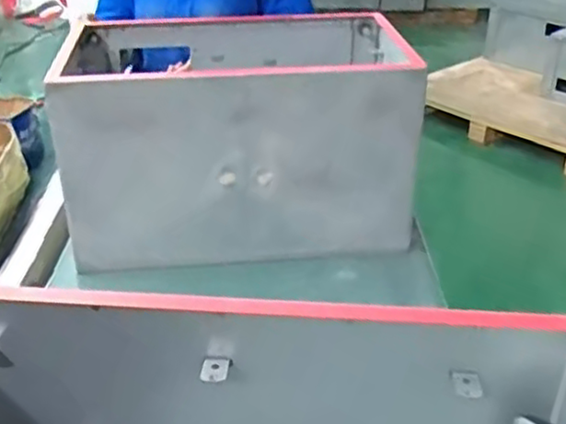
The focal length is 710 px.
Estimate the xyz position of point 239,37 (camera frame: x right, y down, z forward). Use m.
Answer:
(-0.078, -0.315, 1.275)

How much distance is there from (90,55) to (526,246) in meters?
1.773

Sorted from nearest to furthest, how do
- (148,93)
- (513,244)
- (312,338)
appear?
1. (312,338)
2. (148,93)
3. (513,244)

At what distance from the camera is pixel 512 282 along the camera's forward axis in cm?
242.8

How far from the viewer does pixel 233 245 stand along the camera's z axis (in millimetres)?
1092

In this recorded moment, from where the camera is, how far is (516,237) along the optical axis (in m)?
2.519

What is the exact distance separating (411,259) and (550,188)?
1.591 meters

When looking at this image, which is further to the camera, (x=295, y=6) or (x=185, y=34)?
(x=295, y=6)

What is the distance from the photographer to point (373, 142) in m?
1.015

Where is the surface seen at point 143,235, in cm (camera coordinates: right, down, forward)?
(-21.8, 3.7, 109.7)

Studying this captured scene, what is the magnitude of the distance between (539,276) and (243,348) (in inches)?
76.29

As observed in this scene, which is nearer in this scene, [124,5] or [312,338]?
[312,338]

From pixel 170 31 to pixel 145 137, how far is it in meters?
0.354

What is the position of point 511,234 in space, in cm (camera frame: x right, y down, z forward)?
(81.2, 8.2, 253.5)

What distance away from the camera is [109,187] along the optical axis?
1.052m

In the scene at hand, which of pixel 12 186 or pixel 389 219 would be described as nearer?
pixel 389 219

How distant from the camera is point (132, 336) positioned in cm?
63.5

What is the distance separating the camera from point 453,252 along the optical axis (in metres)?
2.607

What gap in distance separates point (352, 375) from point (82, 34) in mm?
799

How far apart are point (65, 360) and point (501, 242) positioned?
2.113 m

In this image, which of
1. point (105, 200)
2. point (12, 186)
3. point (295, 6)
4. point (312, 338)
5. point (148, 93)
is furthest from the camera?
point (295, 6)

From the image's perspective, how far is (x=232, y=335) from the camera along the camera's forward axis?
0.664 meters

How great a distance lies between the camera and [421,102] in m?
1.026
